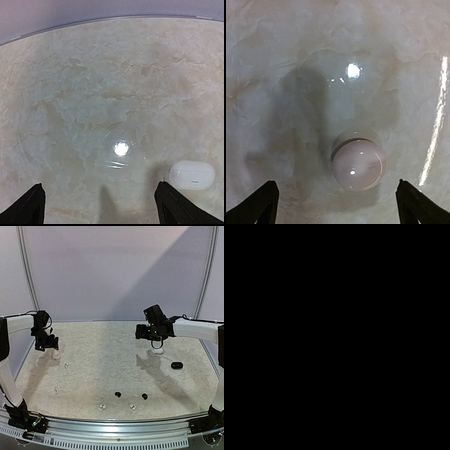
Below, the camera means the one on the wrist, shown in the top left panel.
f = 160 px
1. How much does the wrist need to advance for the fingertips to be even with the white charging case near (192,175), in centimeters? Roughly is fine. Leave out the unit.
6
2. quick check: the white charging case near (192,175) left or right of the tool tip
right
